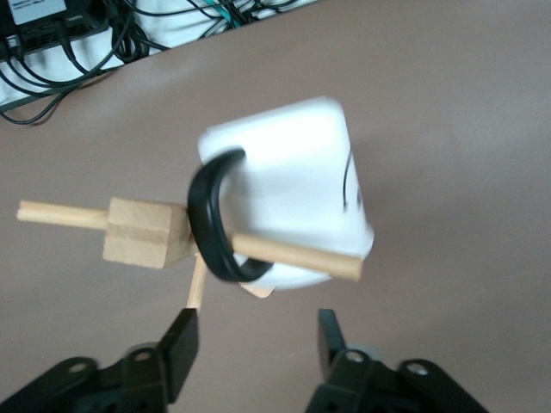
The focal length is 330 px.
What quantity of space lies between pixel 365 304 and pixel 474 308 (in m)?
0.149

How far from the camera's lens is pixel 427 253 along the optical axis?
45.7 cm

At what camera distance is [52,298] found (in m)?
0.478

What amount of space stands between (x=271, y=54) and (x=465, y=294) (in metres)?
0.428

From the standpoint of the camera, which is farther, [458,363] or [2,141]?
[2,141]

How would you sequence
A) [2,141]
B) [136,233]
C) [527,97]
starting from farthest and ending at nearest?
[2,141] → [527,97] → [136,233]

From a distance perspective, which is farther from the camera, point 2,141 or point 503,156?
point 2,141

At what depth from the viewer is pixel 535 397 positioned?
0.449 m

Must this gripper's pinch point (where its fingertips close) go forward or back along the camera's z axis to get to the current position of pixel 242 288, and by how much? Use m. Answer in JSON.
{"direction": "forward", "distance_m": 0.303}

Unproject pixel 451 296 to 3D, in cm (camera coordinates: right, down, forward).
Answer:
(23.8, 11.8, 45.5)

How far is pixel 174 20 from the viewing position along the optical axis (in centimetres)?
47.7

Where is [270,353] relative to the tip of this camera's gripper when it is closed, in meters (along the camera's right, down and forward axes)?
(0.000, 0.138, 0.300)

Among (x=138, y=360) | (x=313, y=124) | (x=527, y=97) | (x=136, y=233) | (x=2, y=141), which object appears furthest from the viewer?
(x=2, y=141)

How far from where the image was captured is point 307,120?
0.579 ft

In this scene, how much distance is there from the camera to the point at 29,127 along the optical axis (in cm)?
48.3

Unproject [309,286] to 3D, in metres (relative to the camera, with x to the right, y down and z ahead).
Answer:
(0.043, 0.107, 0.463)

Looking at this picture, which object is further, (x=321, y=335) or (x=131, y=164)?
(x=131, y=164)

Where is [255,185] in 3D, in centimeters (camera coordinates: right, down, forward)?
(-1.2, -1.3, 17.6)

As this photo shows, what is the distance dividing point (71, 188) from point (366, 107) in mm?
436

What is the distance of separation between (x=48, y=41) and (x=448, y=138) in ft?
1.923

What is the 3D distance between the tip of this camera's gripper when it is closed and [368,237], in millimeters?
84

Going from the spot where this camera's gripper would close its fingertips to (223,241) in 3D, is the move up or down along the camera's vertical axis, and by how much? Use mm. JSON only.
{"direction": "up", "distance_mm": 48}

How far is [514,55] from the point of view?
45.5cm

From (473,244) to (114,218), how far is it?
46.5 centimetres

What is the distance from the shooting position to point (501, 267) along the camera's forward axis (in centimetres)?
45.2

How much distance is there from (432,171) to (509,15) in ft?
0.782

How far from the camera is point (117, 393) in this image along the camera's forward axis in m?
0.100
